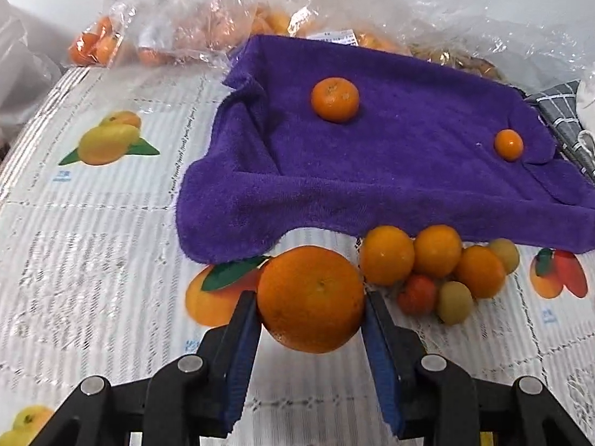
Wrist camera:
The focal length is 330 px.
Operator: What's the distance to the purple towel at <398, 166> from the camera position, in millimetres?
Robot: 258 millimetres
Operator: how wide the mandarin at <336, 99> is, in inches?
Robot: 1.6 inches
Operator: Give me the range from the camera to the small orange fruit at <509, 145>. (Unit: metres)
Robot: 0.284 metres
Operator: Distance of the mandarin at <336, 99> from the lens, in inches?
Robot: 10.2 inches
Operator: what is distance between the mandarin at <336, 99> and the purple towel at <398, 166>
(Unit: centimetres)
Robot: 7.4 centimetres
